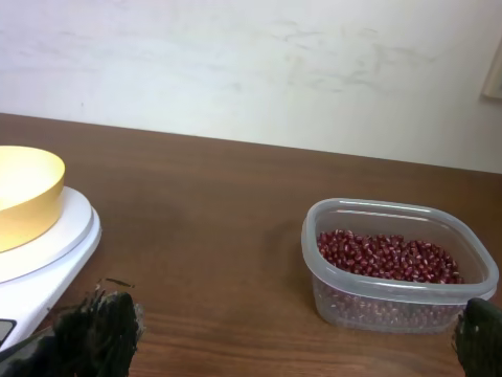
Input: State whether the fingertips appear to the right or left of the white scale located at x=22, y=278 in the image.
Output: right
Input: Express, in the camera's frame, the shift needed to bring the pale-yellow bowl located at x=17, y=173 to the location of the white scale located at x=22, y=278: left/right, up/down, forward/back. (in cm) Count right and down and forward as positive.
Output: +5.2, +8.5, -5.7
